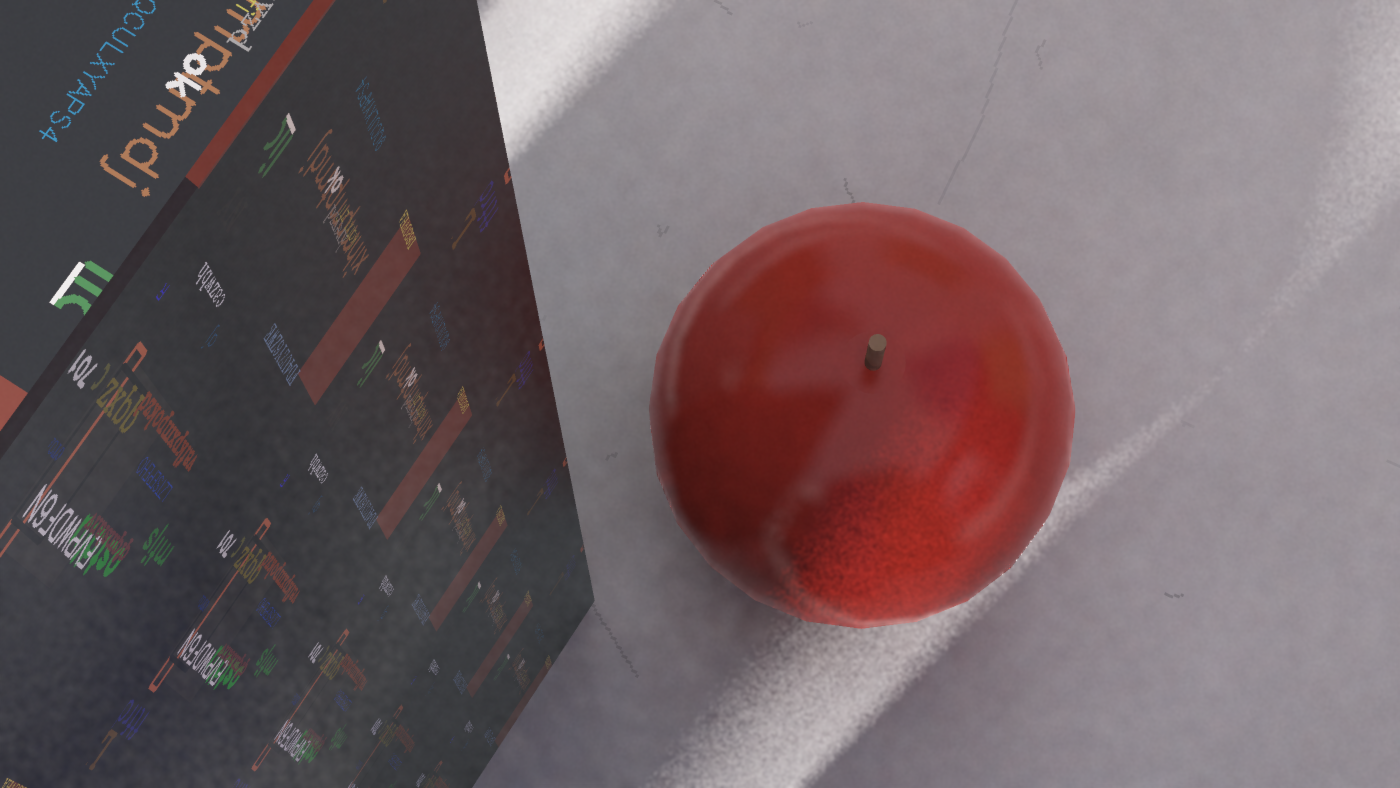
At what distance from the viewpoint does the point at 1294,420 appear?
444mm

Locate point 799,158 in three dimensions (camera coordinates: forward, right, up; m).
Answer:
(0.456, 0.017, 0.040)

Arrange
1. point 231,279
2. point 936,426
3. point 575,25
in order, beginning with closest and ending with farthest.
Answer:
point 231,279 < point 936,426 < point 575,25

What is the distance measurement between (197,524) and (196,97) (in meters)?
0.050

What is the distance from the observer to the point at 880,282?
1.277 ft

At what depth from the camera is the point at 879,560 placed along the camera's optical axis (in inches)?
15.30

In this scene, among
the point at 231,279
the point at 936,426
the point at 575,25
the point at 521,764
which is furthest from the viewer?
the point at 575,25

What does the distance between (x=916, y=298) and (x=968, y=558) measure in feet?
0.128

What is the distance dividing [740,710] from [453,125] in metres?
0.231

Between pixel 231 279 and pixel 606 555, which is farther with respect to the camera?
pixel 606 555

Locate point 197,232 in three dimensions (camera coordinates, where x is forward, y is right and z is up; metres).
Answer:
(0.175, -0.033, 0.011)

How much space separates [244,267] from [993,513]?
21.8 cm

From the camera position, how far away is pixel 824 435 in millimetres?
383

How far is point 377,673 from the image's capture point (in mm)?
308

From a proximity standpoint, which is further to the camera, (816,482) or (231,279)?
(816,482)

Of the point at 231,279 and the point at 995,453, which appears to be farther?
the point at 995,453

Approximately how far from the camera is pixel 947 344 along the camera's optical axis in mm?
387

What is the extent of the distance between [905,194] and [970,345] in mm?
72

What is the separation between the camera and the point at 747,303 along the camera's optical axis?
1.288 ft

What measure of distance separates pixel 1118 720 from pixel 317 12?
0.285m

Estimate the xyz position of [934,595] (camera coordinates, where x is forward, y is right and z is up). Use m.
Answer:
(0.398, 0.035, -0.030)

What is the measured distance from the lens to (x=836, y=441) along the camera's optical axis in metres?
0.383

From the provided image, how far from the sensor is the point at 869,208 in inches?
15.95
